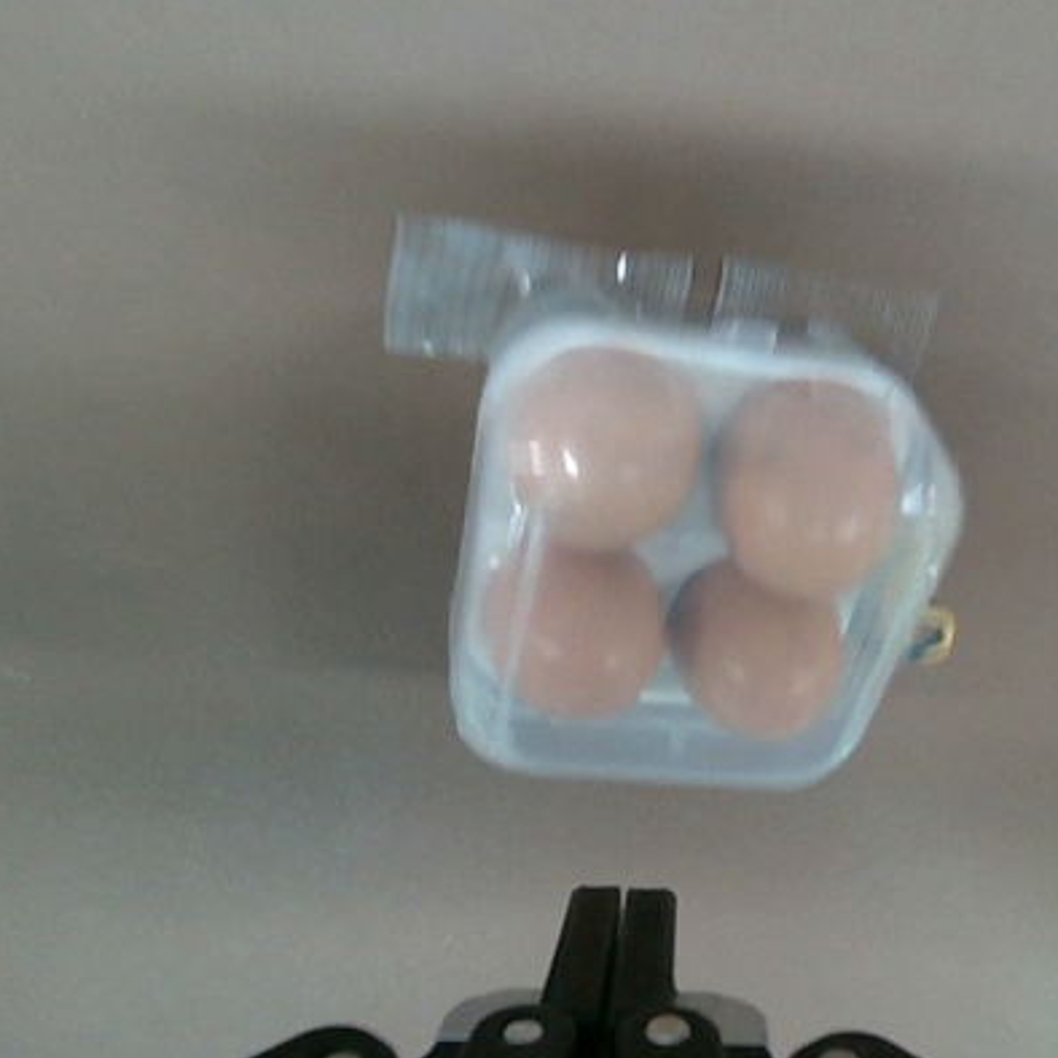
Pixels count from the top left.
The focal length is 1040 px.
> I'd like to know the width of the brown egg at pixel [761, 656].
roughly 4.4 centimeters
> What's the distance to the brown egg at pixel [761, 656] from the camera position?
Depth: 24.5 centimeters.
